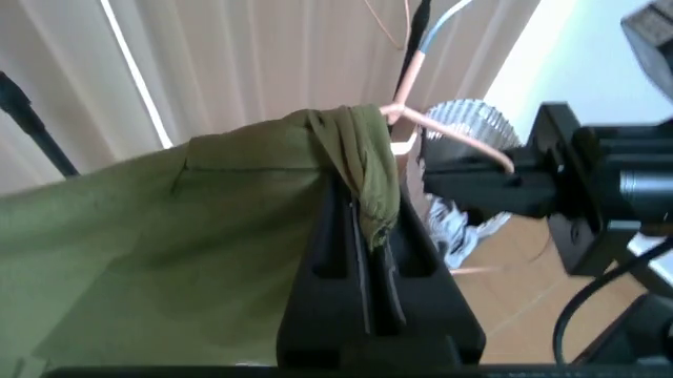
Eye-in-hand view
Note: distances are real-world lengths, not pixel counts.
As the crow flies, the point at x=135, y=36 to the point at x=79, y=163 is 36 centimetres.
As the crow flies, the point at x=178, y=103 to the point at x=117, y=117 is 13 centimetres.
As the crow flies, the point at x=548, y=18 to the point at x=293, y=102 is 97 centimetres.
